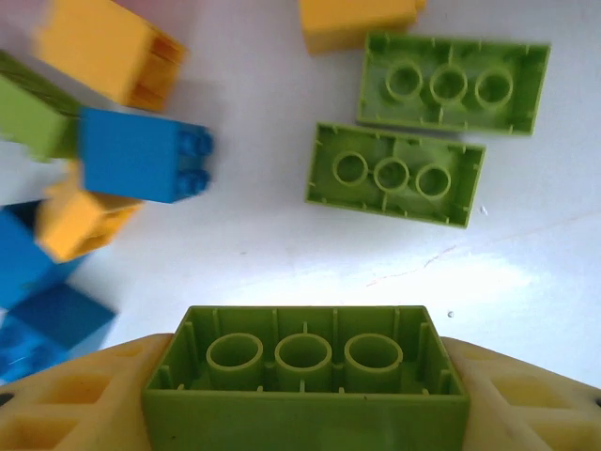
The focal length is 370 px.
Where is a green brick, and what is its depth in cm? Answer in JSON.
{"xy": [424, 82], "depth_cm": 14.3}
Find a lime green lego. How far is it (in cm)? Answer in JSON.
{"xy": [38, 113], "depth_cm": 14.2}
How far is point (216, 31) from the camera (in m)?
0.16
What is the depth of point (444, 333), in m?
0.17
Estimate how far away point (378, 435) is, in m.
0.07
